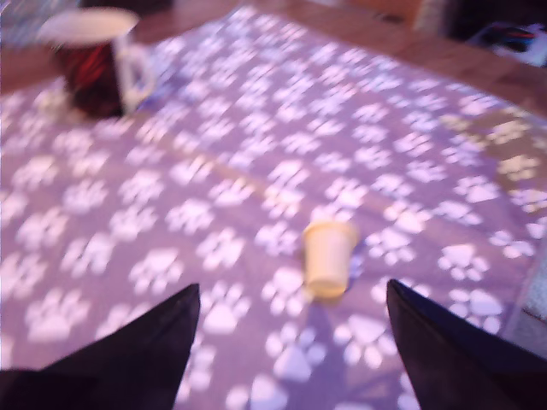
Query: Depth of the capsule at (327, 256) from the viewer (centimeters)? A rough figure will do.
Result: The depth is 24 centimeters.
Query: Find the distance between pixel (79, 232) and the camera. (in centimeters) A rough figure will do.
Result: Approximately 28 centimeters.
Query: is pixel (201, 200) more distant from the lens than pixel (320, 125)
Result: No.
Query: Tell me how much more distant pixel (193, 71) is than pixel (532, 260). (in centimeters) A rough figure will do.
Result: My estimate is 21 centimeters.
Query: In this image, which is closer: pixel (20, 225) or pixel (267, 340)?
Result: Pixel (267, 340), it seems.
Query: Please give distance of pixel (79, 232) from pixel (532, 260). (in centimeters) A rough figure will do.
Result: Best guess: 32 centimeters.
